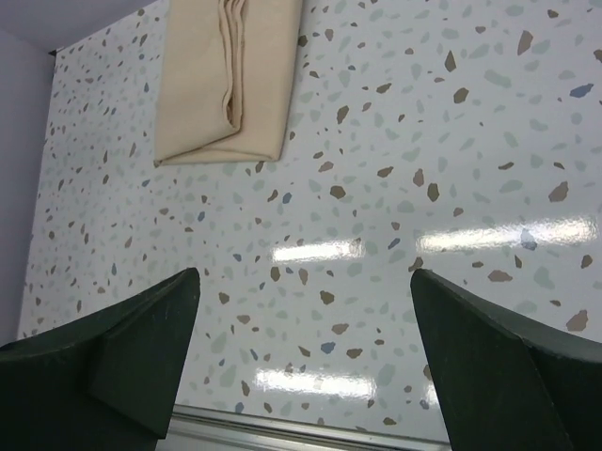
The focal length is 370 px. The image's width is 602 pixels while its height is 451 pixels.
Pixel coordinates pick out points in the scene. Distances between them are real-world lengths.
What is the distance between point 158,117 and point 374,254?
421 mm

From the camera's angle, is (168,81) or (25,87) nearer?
(168,81)

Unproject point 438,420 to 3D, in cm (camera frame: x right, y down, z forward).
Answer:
(12.8, 18.6, 36.0)

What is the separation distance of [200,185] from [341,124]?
0.23 metres

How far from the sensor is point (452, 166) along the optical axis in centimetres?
39.7

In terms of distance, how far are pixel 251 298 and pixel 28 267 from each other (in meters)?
0.55

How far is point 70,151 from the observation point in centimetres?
73.5

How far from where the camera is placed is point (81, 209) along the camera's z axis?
2.241 feet

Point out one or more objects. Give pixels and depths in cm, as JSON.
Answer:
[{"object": "wrap", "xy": [227, 76], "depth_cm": 52.0}]

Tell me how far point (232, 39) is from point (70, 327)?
1.751 feet

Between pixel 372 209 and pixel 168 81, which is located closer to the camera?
pixel 372 209

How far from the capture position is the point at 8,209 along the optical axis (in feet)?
2.50

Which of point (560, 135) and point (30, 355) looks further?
point (560, 135)

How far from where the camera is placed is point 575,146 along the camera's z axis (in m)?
0.35

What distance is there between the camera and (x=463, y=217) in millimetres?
383

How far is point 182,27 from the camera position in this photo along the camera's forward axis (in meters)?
0.58

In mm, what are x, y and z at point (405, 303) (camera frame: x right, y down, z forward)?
(104, 76, 393)

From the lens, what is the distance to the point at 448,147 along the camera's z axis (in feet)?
1.32
